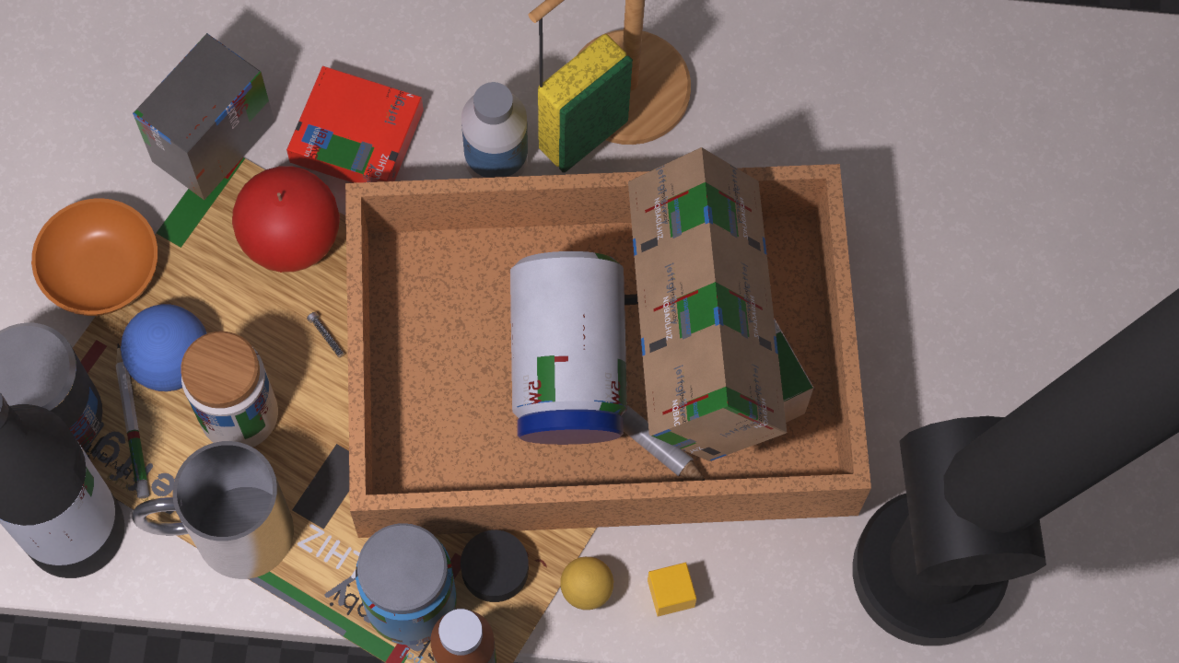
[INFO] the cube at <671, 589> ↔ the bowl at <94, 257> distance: 0.53 metres
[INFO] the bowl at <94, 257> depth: 1.77 metres
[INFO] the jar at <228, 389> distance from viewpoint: 1.61 metres
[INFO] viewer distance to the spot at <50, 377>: 1.62 metres
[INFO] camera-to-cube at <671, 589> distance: 1.66 metres
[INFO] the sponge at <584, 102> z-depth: 1.68 metres
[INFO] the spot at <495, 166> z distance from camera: 1.76 metres
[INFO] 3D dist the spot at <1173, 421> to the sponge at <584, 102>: 0.58 metres
